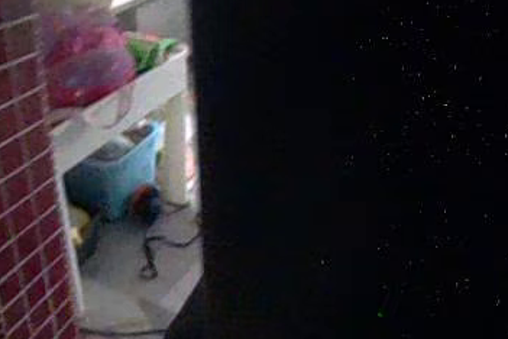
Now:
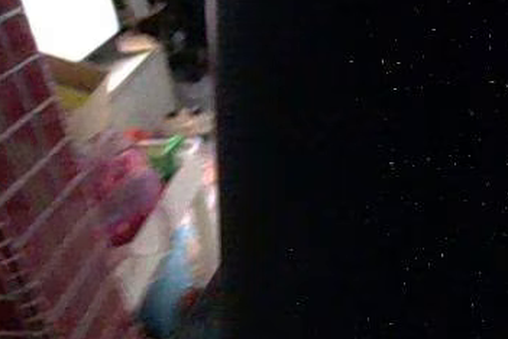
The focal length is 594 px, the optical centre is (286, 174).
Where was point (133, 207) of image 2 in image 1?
[96, 80]
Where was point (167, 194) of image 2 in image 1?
[137, 83]
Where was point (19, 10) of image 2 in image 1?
out of view
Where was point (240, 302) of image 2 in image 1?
on the gripper
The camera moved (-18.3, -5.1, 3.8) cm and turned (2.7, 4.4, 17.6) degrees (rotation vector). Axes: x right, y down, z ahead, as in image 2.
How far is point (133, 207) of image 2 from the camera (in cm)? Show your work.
Same point in image 1: (96, 80)
Lens distortion: small
With the camera's turn undone = (96, 80) rotated by (-2.7, -4.4, -17.6) degrees = (30, 176)
Parallax in x = 30 − 133 = -103 px
Pixels from centre = 30 − 286 = -256 px
Depth = (focal length × move right − pixels from centre × move ahead) ÷ parallax = (594 × (-18.3) − (-256) × 3.8) ÷ (-103) = (-10870.2 − (-972.8)) ÷ (-103) = -9897.4 ÷ (-103) = 96.1 cm
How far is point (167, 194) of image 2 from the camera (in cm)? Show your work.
Same point in image 1: (137, 83)
Lens distortion: small
With the camera's turn undone = (137, 83) rotated by (-2.7, -4.4, -17.6) degrees = (72, 166)
Parallax in x = 72 − 167 = -95 px
Pixels from centre = 72 − 286 = -214 px
Depth = (focal length × move right − pixels from centre × move ahead) ÷ parallax = (594 × (-18.3) − (-214) × 3.8) ÷ (-95) = (-10870.2 − (-813.2)) ÷ (-95) = -10057 ÷ (-95) = 105.9 cm
